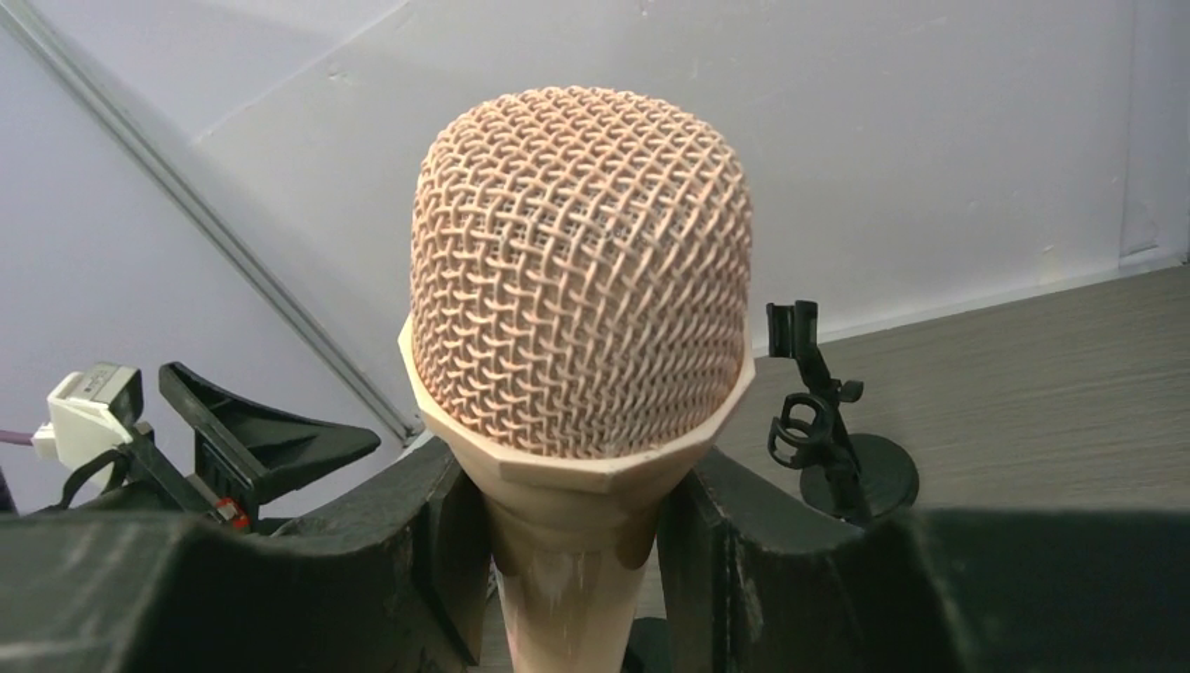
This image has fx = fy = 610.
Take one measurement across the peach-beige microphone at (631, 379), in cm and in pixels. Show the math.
Physical size ≈ 4.7 cm
Endpoints: (411, 379), (751, 379)
Size in pixels = 751 - 411 = 340 px
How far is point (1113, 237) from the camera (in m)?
0.655
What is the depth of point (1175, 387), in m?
0.533
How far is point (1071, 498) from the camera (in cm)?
50.8
